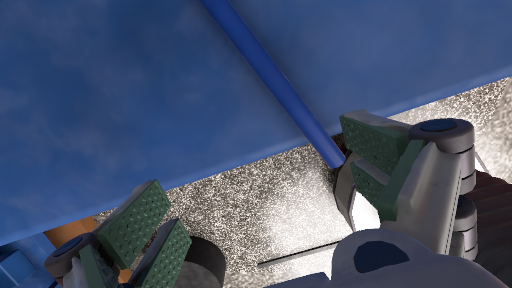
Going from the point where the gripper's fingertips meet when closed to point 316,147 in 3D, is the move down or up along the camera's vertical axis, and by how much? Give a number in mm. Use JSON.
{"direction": "up", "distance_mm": 22}

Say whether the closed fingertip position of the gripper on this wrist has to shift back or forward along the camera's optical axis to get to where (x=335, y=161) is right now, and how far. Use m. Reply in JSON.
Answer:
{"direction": "forward", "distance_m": 0.041}

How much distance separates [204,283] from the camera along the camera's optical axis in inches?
44.16

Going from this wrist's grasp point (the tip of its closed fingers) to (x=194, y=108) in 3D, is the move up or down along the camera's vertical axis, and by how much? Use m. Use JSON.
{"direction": "up", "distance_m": 0.054}

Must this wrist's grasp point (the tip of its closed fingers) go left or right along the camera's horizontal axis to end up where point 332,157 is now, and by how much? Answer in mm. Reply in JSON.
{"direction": "right", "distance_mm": 61}

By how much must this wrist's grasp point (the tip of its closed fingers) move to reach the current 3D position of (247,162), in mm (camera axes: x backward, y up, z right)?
(-64, 8, -9)

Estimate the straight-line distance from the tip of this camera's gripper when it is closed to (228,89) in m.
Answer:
0.08

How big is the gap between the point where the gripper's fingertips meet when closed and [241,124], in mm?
65

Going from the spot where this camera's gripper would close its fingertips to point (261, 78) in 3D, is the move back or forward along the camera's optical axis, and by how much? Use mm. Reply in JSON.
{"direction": "forward", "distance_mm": 26}

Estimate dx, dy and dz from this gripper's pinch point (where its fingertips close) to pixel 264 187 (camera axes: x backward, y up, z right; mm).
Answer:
(-1020, -219, 46)

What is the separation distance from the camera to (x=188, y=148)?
18.1cm

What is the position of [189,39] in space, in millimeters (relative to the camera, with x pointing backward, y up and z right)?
(-155, 79, -50)

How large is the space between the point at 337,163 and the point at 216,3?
14.7 centimetres

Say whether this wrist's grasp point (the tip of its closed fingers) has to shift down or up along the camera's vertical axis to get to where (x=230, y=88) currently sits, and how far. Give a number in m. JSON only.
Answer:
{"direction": "up", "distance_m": 0.070}

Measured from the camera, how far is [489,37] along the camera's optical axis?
0.15 metres

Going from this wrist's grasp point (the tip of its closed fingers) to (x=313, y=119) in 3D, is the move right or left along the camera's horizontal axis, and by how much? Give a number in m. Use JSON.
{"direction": "right", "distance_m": 0.043}

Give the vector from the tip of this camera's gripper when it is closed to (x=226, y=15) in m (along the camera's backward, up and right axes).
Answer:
(-0.010, 0.110, -0.021)

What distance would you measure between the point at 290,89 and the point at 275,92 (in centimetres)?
1.1

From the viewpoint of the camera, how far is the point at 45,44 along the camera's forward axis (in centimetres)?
15.6
